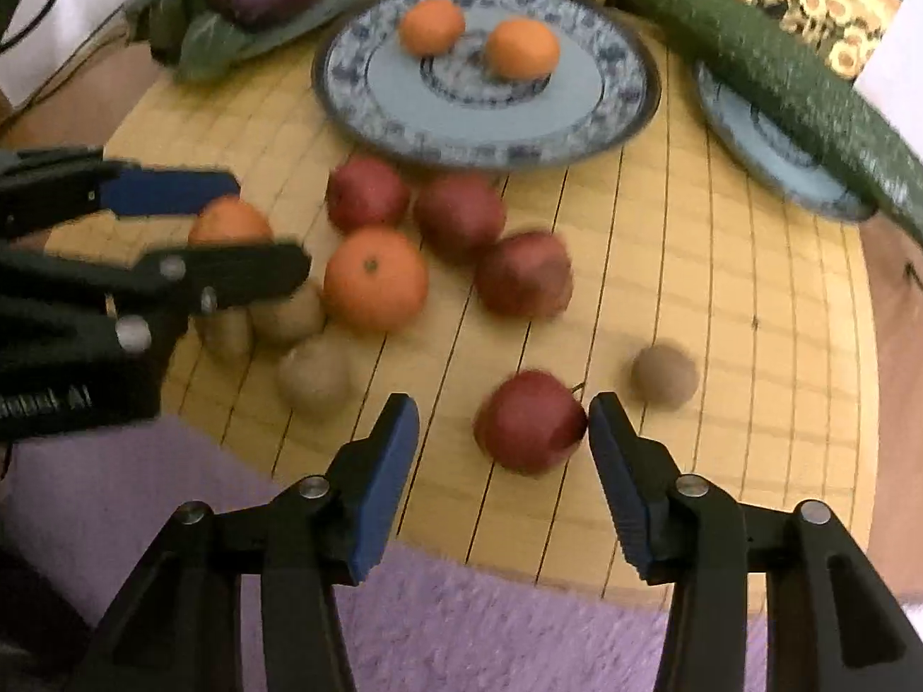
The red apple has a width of 2.9 centimetres.
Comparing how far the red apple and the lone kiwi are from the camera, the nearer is the red apple.
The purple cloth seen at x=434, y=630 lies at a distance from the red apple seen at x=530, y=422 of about 7.6 centimetres.
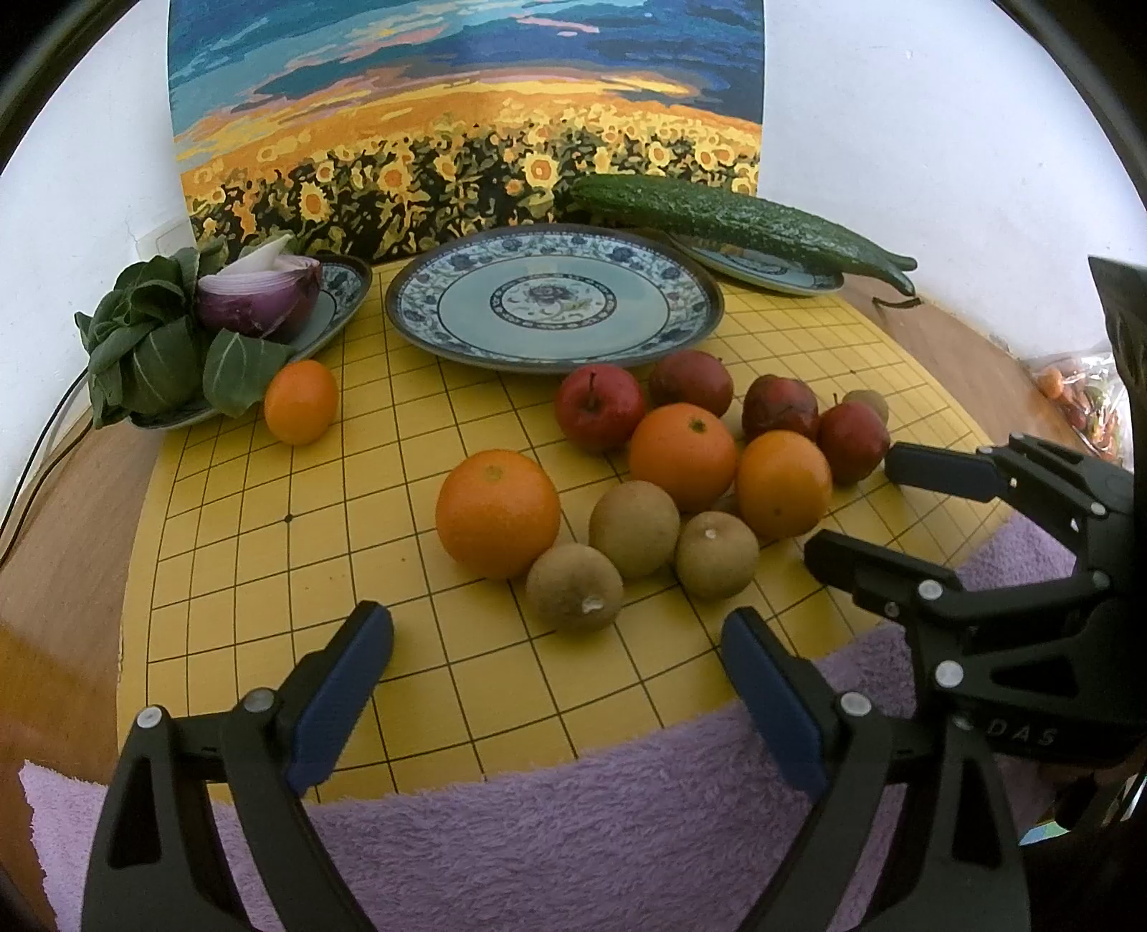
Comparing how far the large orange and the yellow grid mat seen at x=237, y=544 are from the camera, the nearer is the large orange.
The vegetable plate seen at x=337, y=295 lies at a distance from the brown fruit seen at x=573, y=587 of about 23.9 centimetres.
